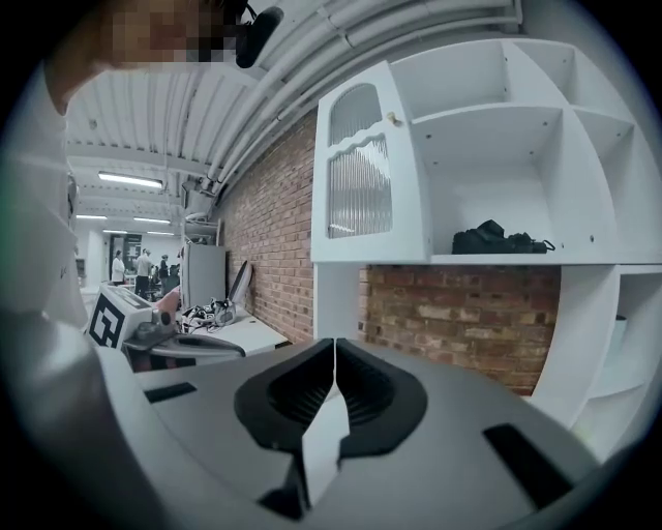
Depth-wise, the spot at pixel <317, 166> or the spot at pixel <234, 195>: which comes first?

the spot at pixel <317, 166>

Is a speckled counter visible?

no

Give the pixel coordinates of the cabinet door.

<358, 175>

Where along the depth axis is the spot at pixel <299, 162>, counting from the camera? Write numbers in words.

one hundred three centimetres

